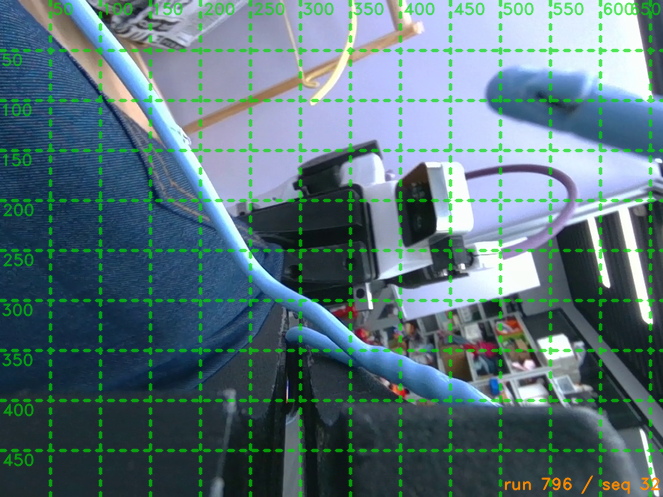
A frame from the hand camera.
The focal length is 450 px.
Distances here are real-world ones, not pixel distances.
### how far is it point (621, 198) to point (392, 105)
approximately 47.9 cm

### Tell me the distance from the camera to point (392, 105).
approximately 91.6 cm

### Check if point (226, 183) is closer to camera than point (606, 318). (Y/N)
Y

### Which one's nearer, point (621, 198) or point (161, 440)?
point (161, 440)

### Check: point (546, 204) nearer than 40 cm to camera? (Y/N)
N

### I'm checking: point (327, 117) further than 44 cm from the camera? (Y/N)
Y

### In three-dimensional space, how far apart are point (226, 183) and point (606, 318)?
approximately 504.8 cm

